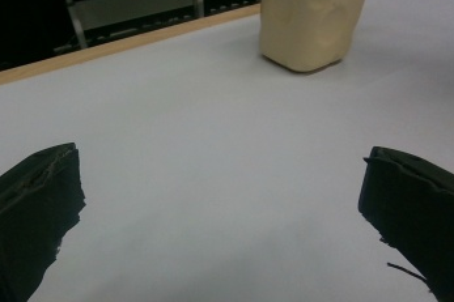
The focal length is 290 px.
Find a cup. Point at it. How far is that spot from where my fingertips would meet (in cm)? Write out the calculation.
Where the fingertips would meet: pixel (217, 164), depth ≈ 11.4 cm
Cup: pixel (310, 22), depth ≈ 26.9 cm
Ahead = object depth − fingertip depth = 26.9 − 11.4 = 15.5 cm
Right of the fingertips ≈ 10.2 cm
Down from the fingertips ≈ -12.5 cm
Straight-line distance = √(ahead² + right² + down²) = √(15.5² + 10.2² + (-12.5)²) = 22.4 cm
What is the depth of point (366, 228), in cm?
17.1
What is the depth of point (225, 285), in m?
0.152
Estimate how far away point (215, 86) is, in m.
0.304
